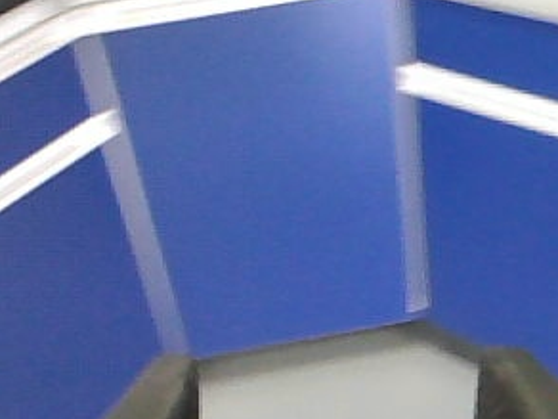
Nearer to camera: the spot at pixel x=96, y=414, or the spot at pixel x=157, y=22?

the spot at pixel x=157, y=22

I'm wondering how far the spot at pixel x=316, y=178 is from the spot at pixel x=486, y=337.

0.37 m

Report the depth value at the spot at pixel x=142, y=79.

1.15 m

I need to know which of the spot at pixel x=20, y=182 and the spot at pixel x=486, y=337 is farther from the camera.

the spot at pixel x=486, y=337

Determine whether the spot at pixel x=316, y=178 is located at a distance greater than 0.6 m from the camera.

yes

